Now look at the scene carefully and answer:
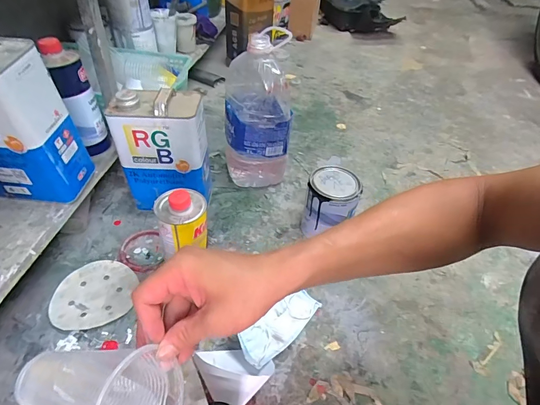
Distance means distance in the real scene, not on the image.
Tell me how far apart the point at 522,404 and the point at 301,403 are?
1.098ft

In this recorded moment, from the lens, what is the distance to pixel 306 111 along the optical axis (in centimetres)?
114.2

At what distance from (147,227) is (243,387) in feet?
1.363

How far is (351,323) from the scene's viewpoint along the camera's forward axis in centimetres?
61.2

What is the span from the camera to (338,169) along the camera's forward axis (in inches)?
27.80

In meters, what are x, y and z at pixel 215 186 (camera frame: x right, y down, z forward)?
(-0.131, -0.040, 0.846)

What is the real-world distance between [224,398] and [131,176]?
457 mm

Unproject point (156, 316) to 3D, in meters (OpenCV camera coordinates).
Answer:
(-0.091, 0.092, 0.282)

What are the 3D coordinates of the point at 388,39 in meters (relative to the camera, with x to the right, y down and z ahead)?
(0.578, -0.794, 1.698)

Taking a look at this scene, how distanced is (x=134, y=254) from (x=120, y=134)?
233 mm

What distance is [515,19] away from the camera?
1.979 metres

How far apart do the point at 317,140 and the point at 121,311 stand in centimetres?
68.7

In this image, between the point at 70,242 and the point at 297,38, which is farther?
the point at 297,38

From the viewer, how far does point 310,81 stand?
1310 mm

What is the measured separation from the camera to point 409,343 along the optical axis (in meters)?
0.589

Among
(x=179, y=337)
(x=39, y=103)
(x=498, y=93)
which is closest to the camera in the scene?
(x=179, y=337)

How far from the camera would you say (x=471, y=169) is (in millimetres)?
970

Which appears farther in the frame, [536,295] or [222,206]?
[222,206]

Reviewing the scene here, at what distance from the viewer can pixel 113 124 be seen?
0.636 meters

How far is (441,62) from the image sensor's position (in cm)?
156.3

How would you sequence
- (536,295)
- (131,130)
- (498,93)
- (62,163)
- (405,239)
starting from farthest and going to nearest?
(498,93), (131,130), (62,163), (405,239), (536,295)

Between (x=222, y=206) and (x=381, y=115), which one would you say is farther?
(x=381, y=115)

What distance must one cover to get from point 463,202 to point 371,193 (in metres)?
0.528
